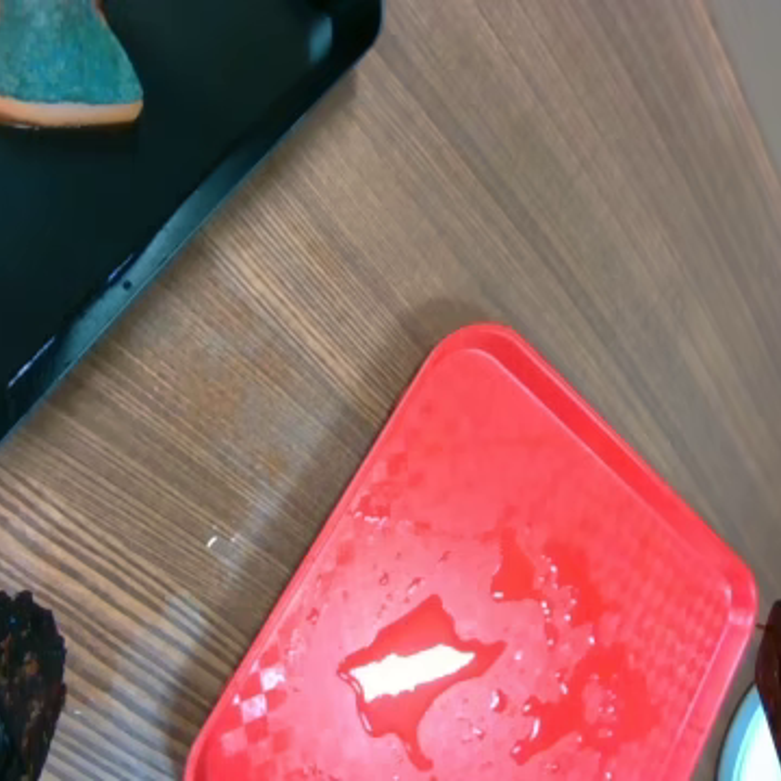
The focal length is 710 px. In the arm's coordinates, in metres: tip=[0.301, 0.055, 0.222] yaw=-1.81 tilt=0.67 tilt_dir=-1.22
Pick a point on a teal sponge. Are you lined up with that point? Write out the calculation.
Teal sponge: pixel (57, 63)
Where the gripper would land if it went straight down: (95, 420)
Error right in the picture ≈ -0.015 m
Error up in the picture ≈ 0.131 m
Picture right, in the arm's axes = (cos(yaw), sin(yaw)) = (cos(-1.81), sin(-1.81)) = (-0.237, -0.972)
Picture up, in the arm's axes = (-sin(yaw), cos(yaw)) = (0.972, -0.237)
Move = error right * picture right + error up * picture up = -0.015 * (-0.237, -0.972) + 0.131 * (0.972, -0.237) = (0.131, -0.016) m
Goal = tip + move = (0.301, 0.055) + (0.131, -0.016) = (0.432, 0.039) m
Length of the move = sqrt(0.131^2 + (-0.016)^2) = 0.132 m
Lined up (within 0.02 m)? 0.132 >= 0.02, so no
